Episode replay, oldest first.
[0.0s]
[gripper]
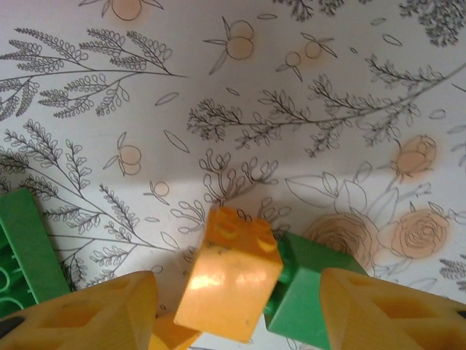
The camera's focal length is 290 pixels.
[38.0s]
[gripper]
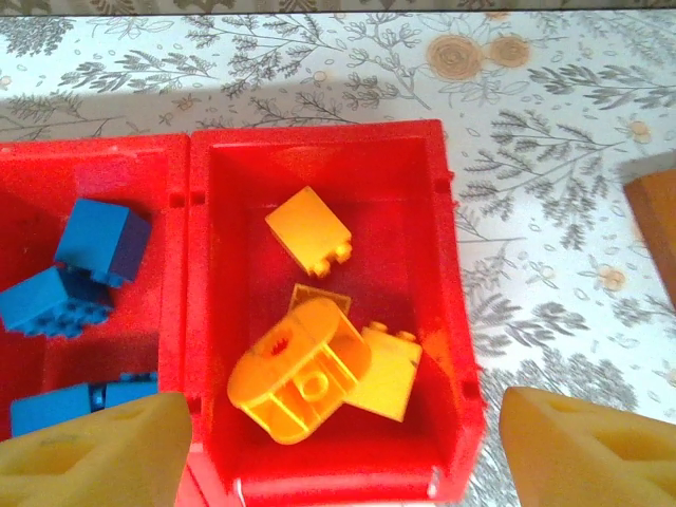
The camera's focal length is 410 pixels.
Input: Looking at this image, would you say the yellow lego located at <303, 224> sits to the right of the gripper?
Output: no
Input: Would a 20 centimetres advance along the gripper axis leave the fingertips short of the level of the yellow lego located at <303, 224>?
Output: no
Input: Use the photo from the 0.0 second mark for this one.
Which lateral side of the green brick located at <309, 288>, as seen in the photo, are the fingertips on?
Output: left
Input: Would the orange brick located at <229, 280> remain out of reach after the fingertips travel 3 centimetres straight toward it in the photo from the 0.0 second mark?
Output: no
